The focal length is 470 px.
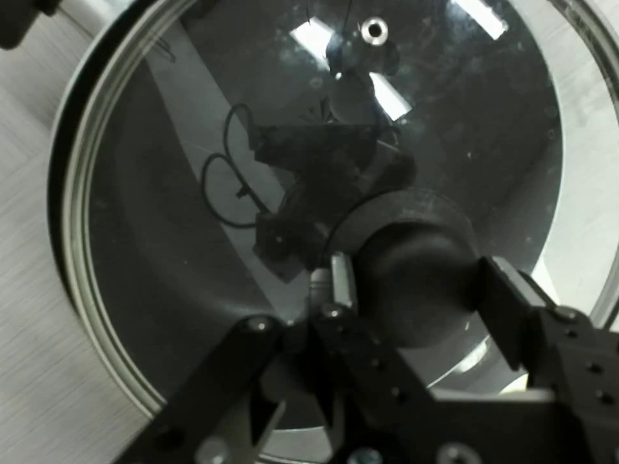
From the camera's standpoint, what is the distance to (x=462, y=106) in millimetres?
200

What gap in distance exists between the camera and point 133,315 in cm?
20.2

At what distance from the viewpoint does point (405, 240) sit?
151 millimetres

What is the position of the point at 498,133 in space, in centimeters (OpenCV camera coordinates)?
(8.3, -4.4, 20.5)

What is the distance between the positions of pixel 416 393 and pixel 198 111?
0.462 feet

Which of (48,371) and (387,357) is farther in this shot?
(48,371)

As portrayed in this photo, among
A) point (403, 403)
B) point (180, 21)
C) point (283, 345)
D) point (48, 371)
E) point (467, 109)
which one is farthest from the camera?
point (48, 371)

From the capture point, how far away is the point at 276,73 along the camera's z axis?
185 mm

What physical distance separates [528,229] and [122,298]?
0.601 ft

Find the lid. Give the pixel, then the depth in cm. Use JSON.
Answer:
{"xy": [186, 257], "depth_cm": 20.4}

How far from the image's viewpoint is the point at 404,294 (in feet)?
0.502

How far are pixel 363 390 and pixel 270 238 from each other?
0.121 metres

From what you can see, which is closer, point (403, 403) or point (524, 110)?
point (403, 403)

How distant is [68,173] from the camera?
17.7 centimetres

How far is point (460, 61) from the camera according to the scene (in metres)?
0.195

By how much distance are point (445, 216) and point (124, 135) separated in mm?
124

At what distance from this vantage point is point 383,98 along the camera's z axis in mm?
194

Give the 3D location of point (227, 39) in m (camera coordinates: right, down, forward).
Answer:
(-0.031, -0.072, 0.179)
